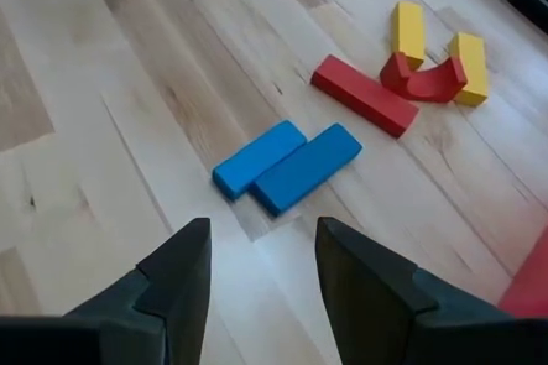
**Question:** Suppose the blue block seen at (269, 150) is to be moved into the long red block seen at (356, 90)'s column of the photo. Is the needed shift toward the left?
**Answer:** No

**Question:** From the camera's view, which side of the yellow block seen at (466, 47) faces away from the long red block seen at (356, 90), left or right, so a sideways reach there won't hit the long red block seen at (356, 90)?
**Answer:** Right

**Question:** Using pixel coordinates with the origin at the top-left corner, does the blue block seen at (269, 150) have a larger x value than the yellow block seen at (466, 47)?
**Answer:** No

